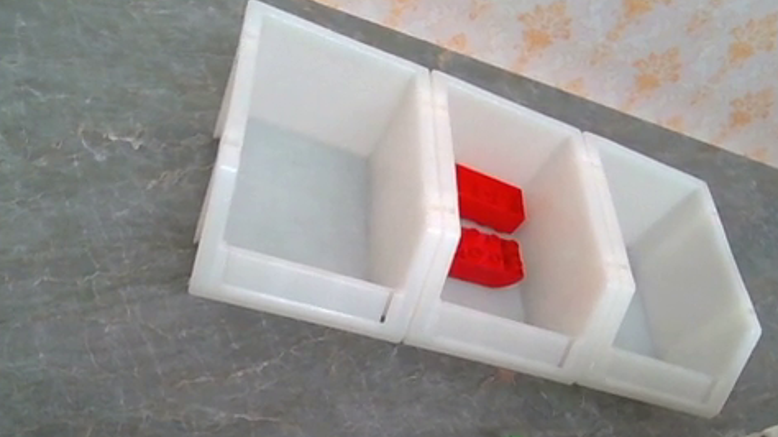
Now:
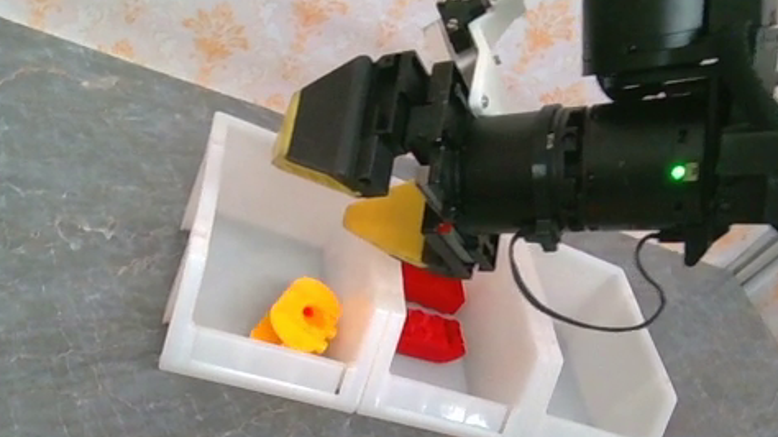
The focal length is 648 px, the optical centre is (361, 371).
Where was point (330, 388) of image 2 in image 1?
[375, 316]
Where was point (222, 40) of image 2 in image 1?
out of view
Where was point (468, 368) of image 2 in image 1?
[526, 295]
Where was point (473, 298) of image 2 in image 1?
[534, 215]
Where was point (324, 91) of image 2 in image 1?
moved
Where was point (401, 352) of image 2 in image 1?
[453, 276]
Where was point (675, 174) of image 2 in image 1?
moved
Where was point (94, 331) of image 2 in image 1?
[122, 251]
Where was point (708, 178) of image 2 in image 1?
moved
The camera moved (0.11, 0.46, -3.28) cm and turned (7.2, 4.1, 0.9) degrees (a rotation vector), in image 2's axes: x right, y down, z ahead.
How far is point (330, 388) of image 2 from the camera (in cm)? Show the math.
In image 1: (375, 316)
Lens distortion: small
Without the rotation = (375, 316) rotated by (-7.2, -4.1, -0.9) degrees = (328, 398)
Parallax in y = 398 - 388 = 10 px
Pixels from centre = 398 - 371 = 27 px
Depth = (focal length × move down - pixels from centre × move ahead) / parallax = (648 × 0.46 - 27 × (-3.28)) / 10 = (298.08 - (-88.56)) / 10 = 386.64 / 10 = 38.7 cm
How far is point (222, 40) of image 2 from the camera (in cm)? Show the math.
In image 1: out of view, so can't triangulate
Depth by eye ≈ 57.6 cm
